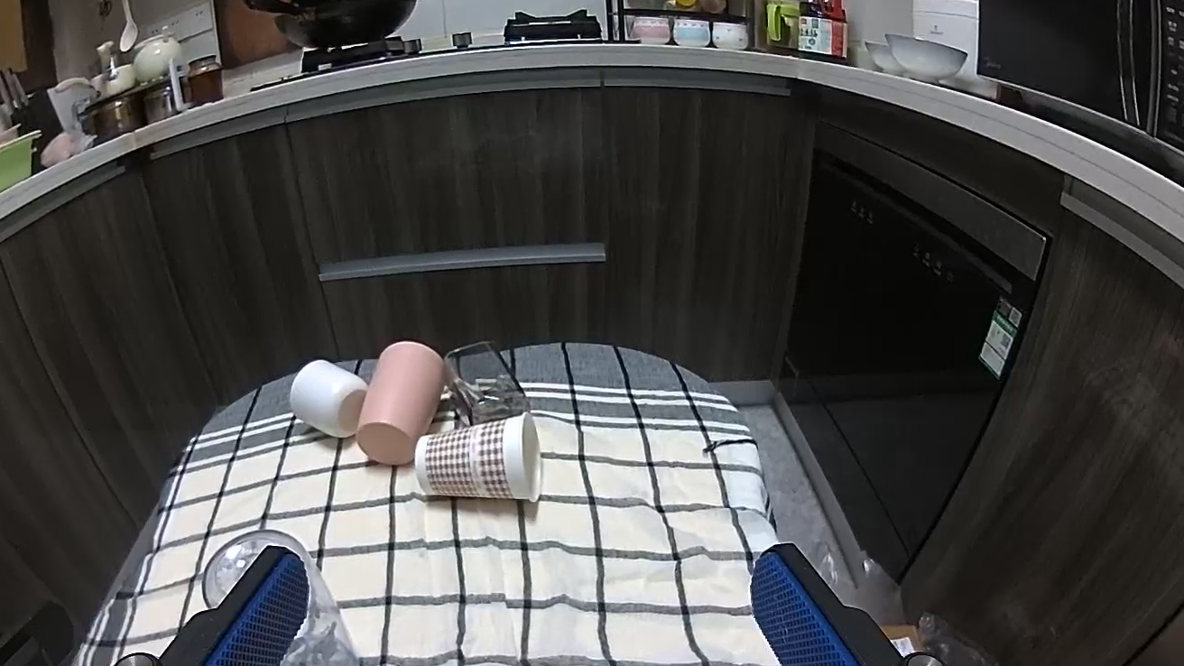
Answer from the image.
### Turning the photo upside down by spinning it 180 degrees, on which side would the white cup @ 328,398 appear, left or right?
Right

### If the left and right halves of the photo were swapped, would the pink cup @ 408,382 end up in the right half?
Yes

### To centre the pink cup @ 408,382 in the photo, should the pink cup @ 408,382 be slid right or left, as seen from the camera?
Right

